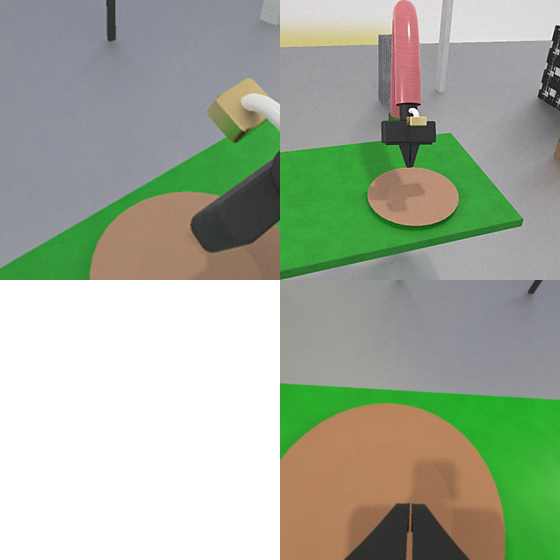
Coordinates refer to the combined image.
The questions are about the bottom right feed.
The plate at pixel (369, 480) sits 21.4 cm from the camera.
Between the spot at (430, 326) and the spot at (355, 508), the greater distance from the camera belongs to the spot at (430, 326).
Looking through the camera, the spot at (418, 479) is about 22.3 cm away.
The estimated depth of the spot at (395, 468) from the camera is 22.5 cm.
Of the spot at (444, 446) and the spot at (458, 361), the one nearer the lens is the spot at (444, 446).
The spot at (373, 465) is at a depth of 22.2 cm.
